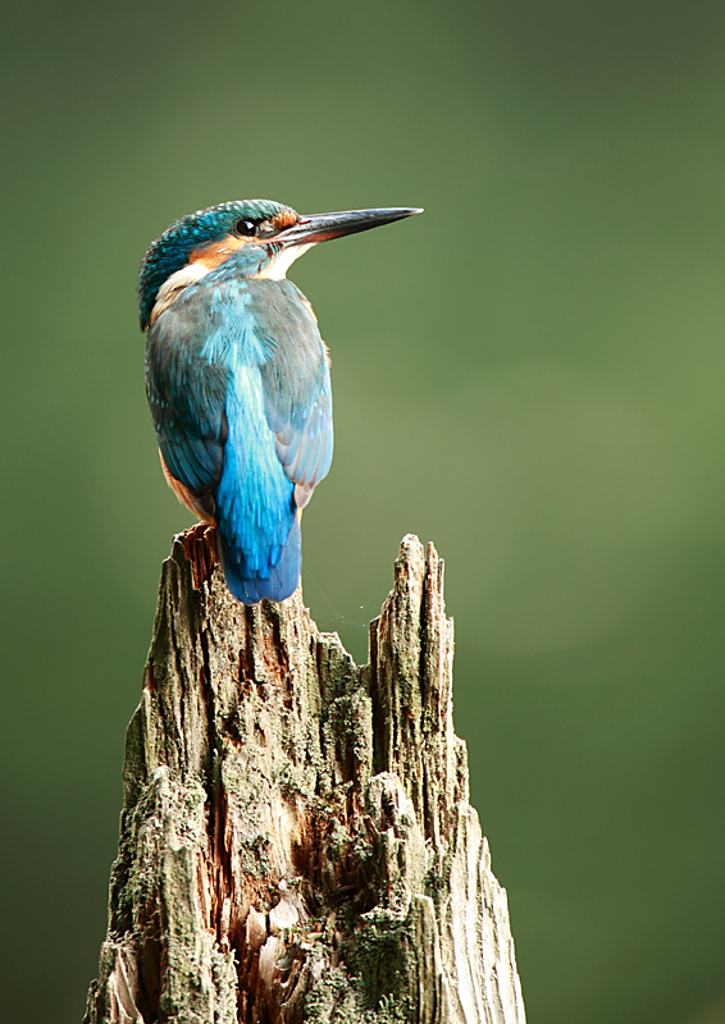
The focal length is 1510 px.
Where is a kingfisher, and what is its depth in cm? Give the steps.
Pixel: (242, 376)
Edges: (238, 200), (250, 603)
Span in pixels = √((250 − 238)² + (603 − 200)²) = 403 px
Physical span ≈ 12.2 cm
Depth = focal length × physical span / span in pixels = 1510 × 12.2 / 403 = 45.7 cm
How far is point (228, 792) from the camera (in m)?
0.40
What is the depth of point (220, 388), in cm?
44.8
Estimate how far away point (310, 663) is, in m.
0.41
